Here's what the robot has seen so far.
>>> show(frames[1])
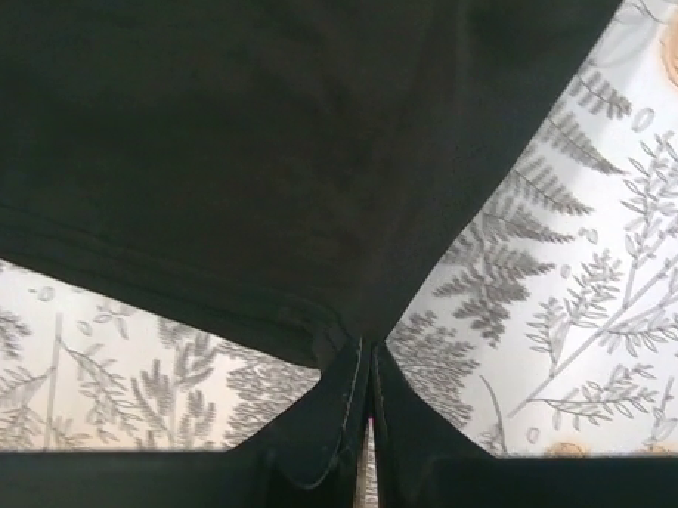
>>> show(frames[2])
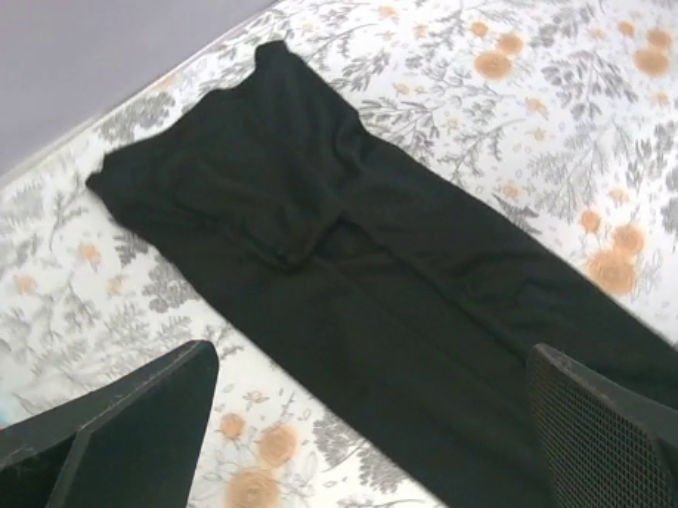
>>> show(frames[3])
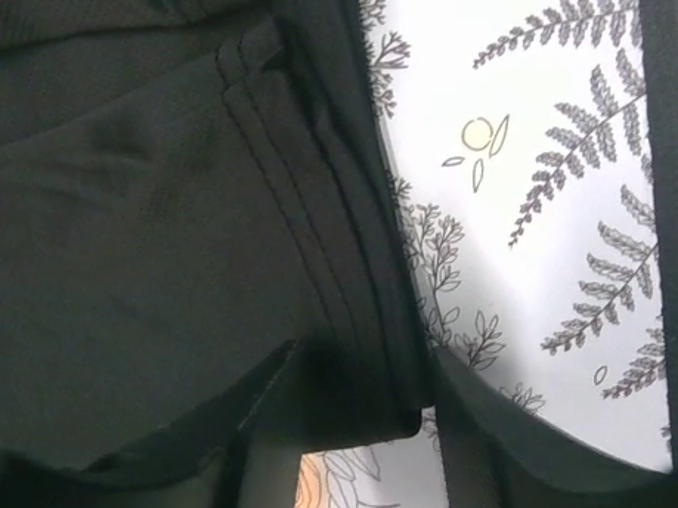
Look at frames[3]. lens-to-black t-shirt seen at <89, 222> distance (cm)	16.4
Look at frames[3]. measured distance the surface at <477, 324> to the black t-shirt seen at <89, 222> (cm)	10.9
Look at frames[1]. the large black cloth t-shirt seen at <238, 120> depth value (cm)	22.5
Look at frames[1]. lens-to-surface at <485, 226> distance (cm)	22.3
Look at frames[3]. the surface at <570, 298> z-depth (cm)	14.0
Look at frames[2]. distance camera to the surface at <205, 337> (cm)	49.0
